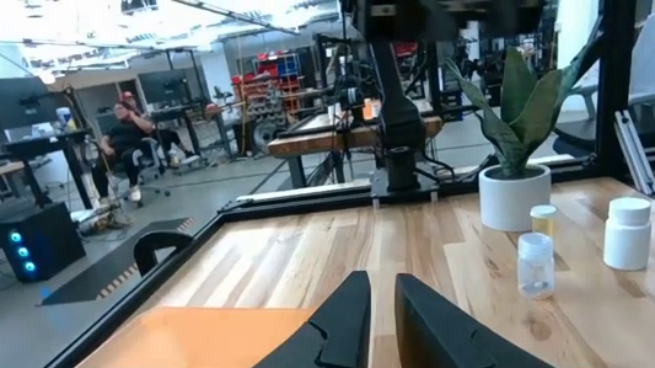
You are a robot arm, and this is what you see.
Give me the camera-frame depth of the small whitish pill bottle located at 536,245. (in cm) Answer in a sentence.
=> Looking through the camera, the small whitish pill bottle located at 536,245 is about 39.6 cm away.
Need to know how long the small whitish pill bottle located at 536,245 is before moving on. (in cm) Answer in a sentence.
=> The length of the small whitish pill bottle located at 536,245 is about 6.9 cm.
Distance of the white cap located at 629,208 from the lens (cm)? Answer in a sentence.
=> The depth at the white cap located at 629,208 is 40.4 cm.
